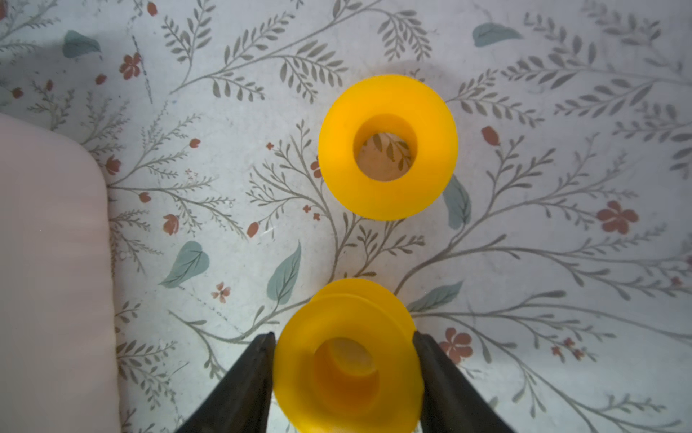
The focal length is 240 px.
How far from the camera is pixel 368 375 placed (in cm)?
10.8

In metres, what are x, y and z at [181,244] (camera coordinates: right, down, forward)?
(-0.095, 0.018, 0.143)

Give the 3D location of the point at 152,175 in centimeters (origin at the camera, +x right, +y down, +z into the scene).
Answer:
(-11.7, -2.1, 14.9)

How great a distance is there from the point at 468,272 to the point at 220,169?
0.474 ft

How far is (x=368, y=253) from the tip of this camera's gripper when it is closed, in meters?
0.045

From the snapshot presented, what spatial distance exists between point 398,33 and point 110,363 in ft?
0.762

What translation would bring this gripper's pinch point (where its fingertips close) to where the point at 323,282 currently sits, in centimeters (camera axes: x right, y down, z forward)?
(-1.1, -1.6, 3.3)

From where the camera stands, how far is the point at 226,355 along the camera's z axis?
0.442 ft

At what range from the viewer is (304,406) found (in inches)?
3.65

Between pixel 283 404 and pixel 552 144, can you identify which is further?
pixel 552 144

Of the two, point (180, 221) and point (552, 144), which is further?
point (180, 221)

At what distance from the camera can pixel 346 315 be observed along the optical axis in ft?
0.308

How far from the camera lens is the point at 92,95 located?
16.0cm

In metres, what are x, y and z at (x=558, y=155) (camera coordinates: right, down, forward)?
(0.103, -0.025, 0.115)

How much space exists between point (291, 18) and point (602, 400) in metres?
0.235

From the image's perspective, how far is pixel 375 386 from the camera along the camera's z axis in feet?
0.323

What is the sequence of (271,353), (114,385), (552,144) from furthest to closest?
1. (114,385)
2. (552,144)
3. (271,353)

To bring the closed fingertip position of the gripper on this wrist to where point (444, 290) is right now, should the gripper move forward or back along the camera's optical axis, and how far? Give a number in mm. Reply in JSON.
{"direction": "forward", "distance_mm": 24}

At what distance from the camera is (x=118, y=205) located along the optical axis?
0.496 ft

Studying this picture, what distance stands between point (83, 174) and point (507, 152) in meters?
0.227

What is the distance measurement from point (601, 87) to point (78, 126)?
0.988 feet

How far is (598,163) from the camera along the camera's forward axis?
0.112 m

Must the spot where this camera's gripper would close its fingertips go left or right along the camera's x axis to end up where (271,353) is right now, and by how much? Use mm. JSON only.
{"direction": "left", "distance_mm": 28}

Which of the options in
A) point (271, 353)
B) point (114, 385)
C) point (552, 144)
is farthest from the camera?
point (114, 385)

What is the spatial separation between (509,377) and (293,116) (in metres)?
0.164

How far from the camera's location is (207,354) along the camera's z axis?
0.136m

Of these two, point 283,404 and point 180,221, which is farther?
point 180,221
